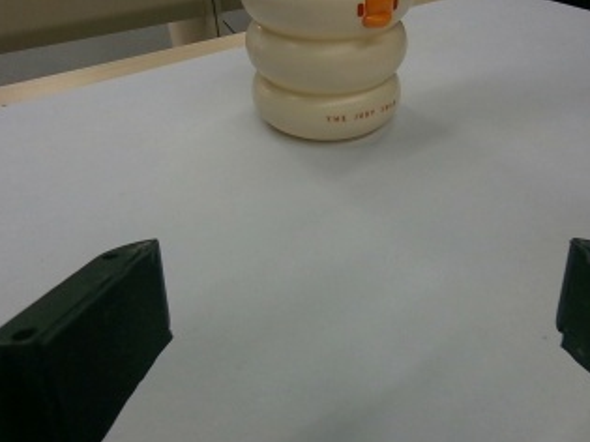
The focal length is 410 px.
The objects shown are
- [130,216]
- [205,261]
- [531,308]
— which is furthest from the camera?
[130,216]

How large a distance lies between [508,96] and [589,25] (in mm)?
226

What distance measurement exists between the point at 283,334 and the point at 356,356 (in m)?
0.031

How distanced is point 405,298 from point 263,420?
0.078 metres

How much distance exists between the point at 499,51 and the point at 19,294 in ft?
1.389

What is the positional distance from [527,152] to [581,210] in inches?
2.29

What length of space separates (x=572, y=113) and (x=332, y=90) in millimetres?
194

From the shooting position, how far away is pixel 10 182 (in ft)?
0.832

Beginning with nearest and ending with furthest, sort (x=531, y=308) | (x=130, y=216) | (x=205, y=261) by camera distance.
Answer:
(x=531, y=308) → (x=205, y=261) → (x=130, y=216)

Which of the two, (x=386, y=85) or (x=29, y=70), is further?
(x=29, y=70)

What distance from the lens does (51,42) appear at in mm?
1553

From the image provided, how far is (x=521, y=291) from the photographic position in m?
0.178

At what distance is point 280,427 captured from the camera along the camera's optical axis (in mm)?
142

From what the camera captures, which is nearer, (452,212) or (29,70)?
(452,212)

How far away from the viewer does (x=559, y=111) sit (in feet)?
0.960

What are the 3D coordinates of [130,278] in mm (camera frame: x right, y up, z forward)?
(-28, -10, 72)

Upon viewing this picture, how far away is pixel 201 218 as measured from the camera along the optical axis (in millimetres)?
224

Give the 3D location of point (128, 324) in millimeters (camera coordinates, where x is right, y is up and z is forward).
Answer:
(-28, -18, 72)

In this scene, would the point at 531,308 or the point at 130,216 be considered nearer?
the point at 531,308

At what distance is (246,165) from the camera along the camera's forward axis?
0.844 ft

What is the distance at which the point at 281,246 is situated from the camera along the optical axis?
20.5 centimetres

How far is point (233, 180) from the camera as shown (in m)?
0.246

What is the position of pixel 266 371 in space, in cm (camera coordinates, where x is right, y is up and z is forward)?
(-1.0, -5.8, 15.8)
